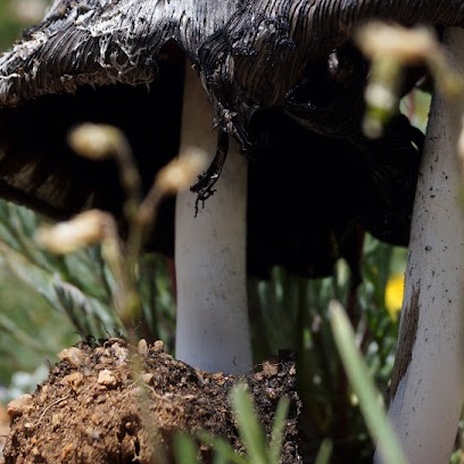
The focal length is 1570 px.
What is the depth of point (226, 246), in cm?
38.4
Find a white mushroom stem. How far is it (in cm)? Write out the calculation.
Location: (212, 253)
Edge pixels: (192, 69), (217, 370)
Span in the image = √((217 - 192)² + (370 - 69)²) = 302 px
Physical span ≈ 7.3 cm
Depth = focal length · physical span / span in the image = 1570 · 7.3 / 302 = 38.0 cm
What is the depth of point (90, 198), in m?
0.425
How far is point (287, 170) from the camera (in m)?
0.423
